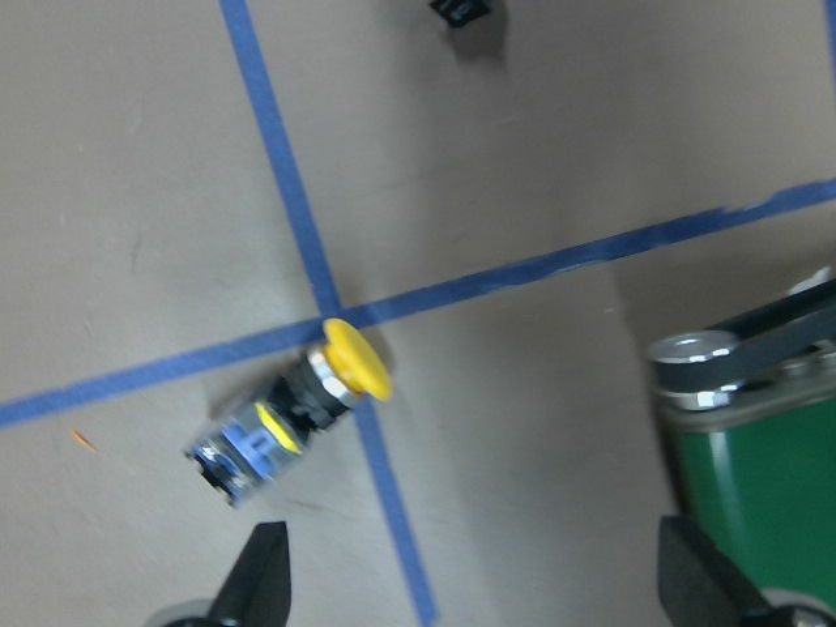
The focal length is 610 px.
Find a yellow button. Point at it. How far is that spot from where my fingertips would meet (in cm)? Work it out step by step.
Where the fingertips would meet: at (468, 533), depth: about 16.0 cm
Yellow button: at (353, 358), depth: about 22.6 cm
Forward = object depth - fingertip depth = 22.6 - 16.0 = 6.6 cm
Right of the fingertips: about -3.8 cm
Down from the fingertips: about -4.2 cm
Distance = sqrt(forward^2 + right^2 + down^2) = sqrt(6.6^2 + (-3.8)^2 + (-4.2)^2) = 8.7 cm
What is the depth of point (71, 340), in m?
0.25
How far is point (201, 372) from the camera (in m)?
0.26
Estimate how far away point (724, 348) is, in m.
0.20
